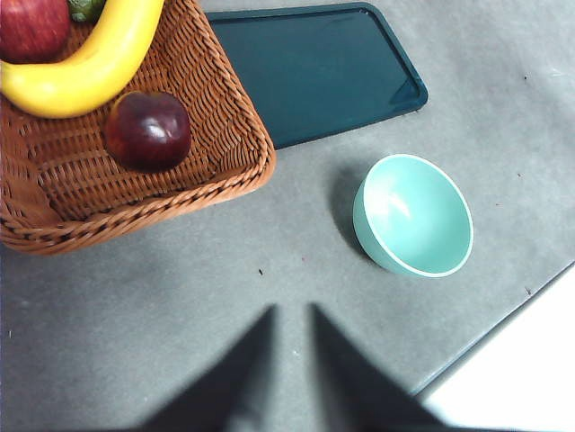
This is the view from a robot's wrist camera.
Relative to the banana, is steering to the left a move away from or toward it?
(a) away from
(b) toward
(b) toward

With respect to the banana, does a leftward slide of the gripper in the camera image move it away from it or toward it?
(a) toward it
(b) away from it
(a) toward it

